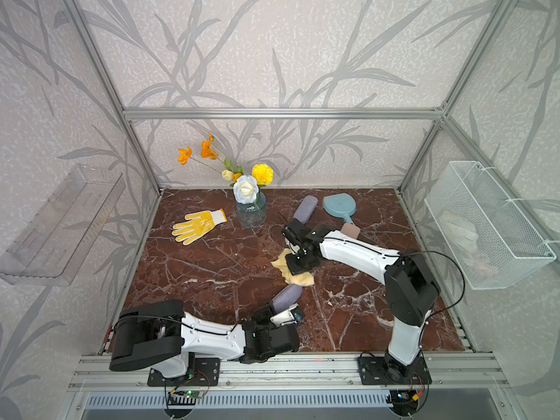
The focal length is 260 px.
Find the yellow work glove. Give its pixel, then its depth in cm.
(196, 224), 109.5 cm
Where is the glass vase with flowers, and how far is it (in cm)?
(251, 202), 78.6 cm
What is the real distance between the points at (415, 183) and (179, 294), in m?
1.11
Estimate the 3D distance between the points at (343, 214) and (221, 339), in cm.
77.3
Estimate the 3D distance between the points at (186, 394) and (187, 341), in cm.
39.6
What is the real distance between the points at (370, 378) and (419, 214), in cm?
74.5
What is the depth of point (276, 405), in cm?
70.6
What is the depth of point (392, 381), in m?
0.72
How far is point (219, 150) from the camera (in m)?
1.12
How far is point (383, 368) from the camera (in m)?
0.75
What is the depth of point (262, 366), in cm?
76.9
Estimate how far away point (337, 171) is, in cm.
121.2
